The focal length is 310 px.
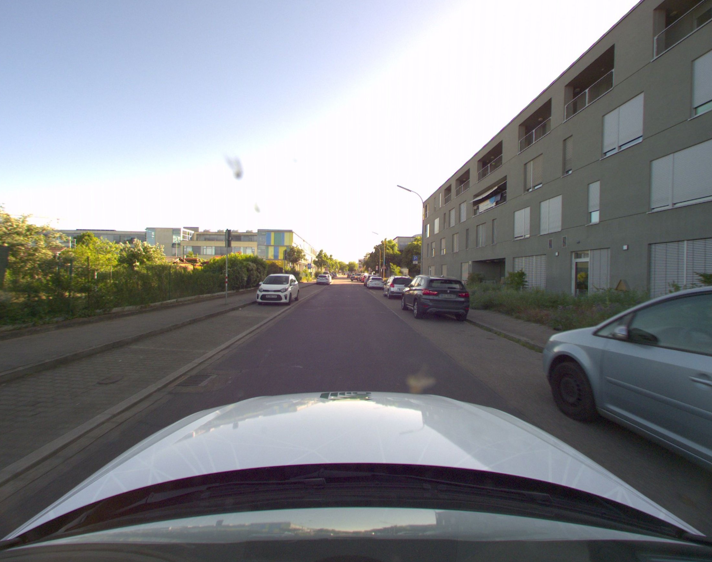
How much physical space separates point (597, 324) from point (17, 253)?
11876mm

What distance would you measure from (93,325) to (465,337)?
9407mm

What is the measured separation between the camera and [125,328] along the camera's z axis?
23.5 ft

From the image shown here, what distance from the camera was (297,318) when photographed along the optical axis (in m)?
11.1

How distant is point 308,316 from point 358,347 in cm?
510

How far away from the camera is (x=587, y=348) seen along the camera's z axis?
354cm

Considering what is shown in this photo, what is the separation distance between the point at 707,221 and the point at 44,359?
21.0 meters

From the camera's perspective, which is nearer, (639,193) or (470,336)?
(470,336)

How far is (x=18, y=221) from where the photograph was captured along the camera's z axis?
26.4ft

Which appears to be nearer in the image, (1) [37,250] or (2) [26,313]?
(2) [26,313]

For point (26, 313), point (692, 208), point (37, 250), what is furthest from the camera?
point (692, 208)

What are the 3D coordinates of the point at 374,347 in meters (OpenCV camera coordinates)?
(0.38, 1.40, 6.70)

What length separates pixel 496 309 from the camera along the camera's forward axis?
13.6 m

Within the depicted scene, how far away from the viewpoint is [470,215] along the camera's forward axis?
37250 millimetres

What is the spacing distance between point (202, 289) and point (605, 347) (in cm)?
1490

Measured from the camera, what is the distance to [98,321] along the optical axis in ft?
25.5

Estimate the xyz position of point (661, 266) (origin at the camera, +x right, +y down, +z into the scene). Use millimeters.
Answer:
(14085, -694, 15141)

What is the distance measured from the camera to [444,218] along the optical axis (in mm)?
47160

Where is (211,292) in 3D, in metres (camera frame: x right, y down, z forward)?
(-7.46, 0.57, 15.63)

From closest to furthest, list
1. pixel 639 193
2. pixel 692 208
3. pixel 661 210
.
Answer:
pixel 692 208
pixel 661 210
pixel 639 193

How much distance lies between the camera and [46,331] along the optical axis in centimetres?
638

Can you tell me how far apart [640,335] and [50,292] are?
403 inches

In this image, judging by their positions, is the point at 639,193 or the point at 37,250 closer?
the point at 37,250
